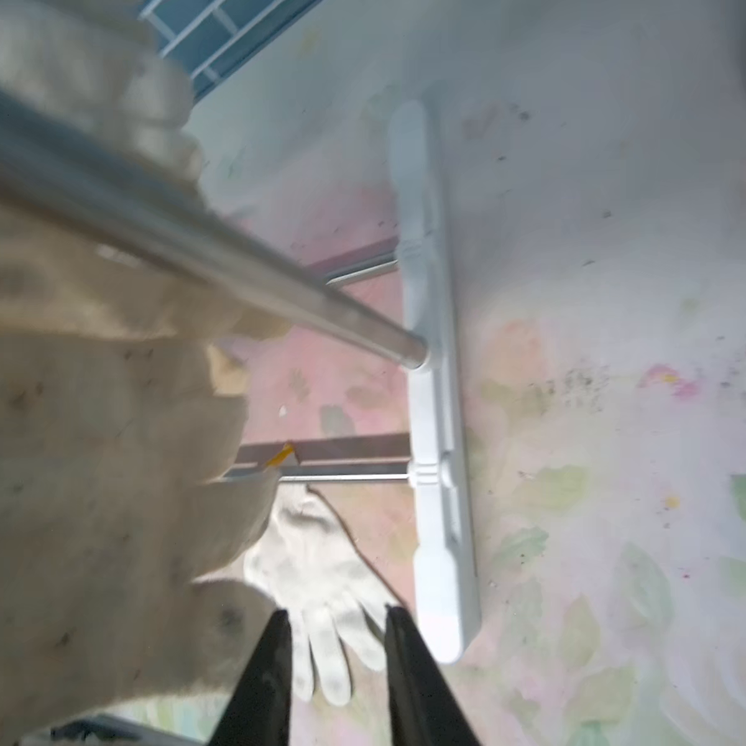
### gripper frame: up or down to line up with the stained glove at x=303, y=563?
down

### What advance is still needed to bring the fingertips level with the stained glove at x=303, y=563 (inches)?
8.3 in

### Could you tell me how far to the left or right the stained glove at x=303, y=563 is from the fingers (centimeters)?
2.4 cm to the left

